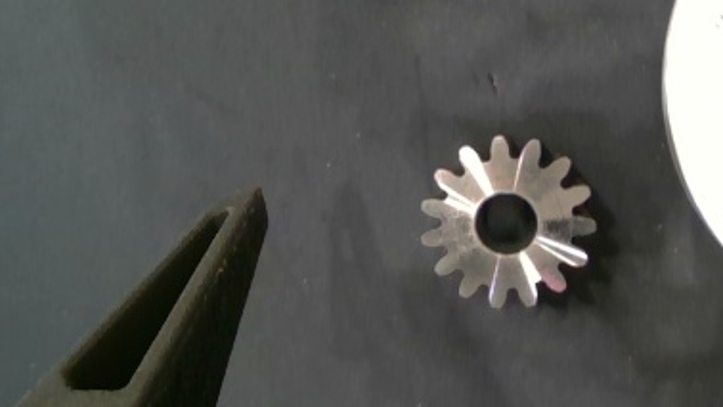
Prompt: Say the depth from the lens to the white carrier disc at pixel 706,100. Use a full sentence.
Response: The distance from the camera to the white carrier disc at pixel 706,100 is 14.6 cm.

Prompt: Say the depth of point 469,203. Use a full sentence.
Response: The distance from the camera to point 469,203 is 15.7 cm.

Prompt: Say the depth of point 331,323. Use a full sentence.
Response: The distance from the camera to point 331,323 is 18.8 cm.

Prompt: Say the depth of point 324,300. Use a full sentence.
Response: The distance from the camera to point 324,300 is 18.8 cm.

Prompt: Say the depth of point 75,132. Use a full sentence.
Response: The distance from the camera to point 75,132 is 20.2 cm.

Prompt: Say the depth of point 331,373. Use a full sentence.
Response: The distance from the camera to point 331,373 is 19.1 cm.

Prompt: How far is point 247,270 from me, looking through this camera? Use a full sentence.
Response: The camera is separated from point 247,270 by 11.8 cm.

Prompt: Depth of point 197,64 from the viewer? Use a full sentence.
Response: From the lens, point 197,64 is about 18.8 cm away.

